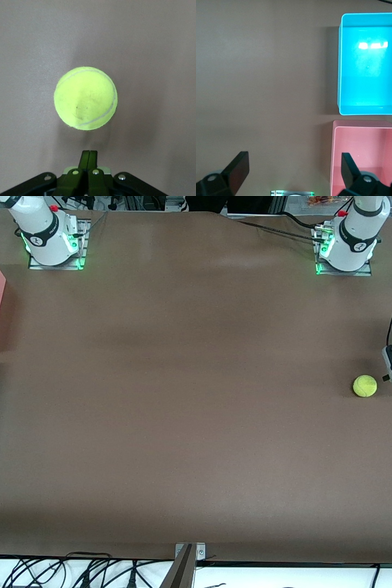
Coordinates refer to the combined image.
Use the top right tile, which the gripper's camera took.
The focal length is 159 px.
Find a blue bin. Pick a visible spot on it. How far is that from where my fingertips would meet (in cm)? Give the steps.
Where the fingertips would meet: pixel (296, 156), depth ~ 16.4 cm
Blue bin: pixel (375, 61), depth ~ 59.7 cm
Forward = object depth - fingertip depth = 59.7 - 16.4 = 43.3 cm
Right of the fingertips ~ 27.0 cm
Down from the fingertips ~ -20.1 cm
Straight-line distance = sqrt(forward**2 + right**2 + down**2) = sqrt(43.3**2 + 27.0**2 + (-20.1)**2) = 54.8 cm
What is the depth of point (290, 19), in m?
0.574
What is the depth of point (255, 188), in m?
0.709
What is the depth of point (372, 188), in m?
0.096
